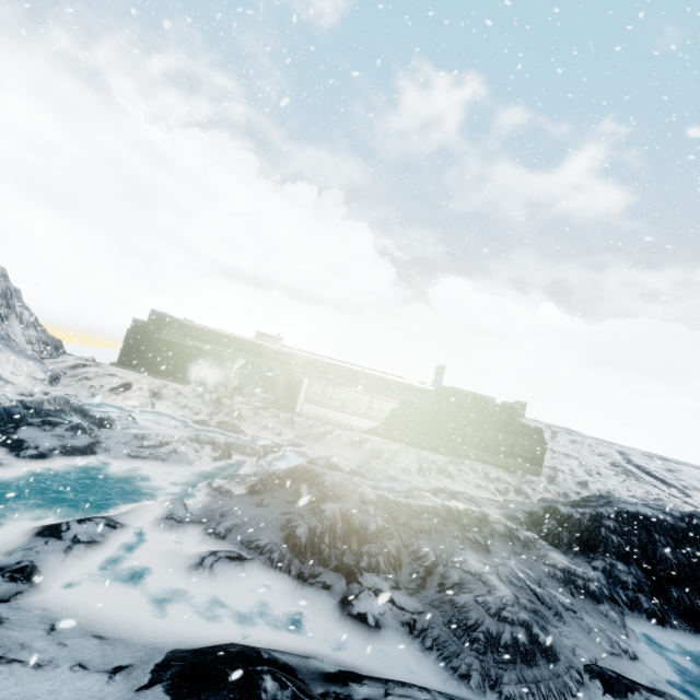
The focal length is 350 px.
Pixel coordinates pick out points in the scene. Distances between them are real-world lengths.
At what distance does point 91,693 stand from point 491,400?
1089 inches

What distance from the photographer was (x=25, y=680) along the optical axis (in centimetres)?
400

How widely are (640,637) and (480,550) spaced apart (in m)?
4.73

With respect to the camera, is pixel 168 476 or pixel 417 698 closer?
pixel 417 698

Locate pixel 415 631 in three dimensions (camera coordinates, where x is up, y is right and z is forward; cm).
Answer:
(-556, 128, 691)

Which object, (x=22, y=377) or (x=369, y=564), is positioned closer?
(x=369, y=564)

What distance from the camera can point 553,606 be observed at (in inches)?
339

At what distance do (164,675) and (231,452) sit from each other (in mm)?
11373

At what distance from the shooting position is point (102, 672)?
436 centimetres

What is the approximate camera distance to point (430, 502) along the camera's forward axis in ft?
36.1

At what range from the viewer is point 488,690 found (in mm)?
5984

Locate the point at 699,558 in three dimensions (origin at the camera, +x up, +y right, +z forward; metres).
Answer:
(-7.53, 12.62, 12.64)

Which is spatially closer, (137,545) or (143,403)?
(137,545)

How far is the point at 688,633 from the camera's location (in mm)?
10086

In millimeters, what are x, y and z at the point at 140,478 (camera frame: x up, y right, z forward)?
(-4022, -6555, 10953)

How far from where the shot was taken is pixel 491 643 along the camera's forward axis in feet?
21.6

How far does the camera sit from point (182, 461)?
12758 millimetres

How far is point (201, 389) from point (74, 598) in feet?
65.0

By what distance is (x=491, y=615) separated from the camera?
7.12 meters

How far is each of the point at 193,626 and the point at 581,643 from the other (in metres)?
8.32

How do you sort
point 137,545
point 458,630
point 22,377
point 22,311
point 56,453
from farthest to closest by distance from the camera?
point 22,311 > point 22,377 > point 56,453 > point 137,545 > point 458,630

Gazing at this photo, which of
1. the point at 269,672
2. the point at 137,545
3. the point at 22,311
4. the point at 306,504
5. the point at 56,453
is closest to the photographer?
the point at 269,672

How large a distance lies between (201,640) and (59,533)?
3.76 metres
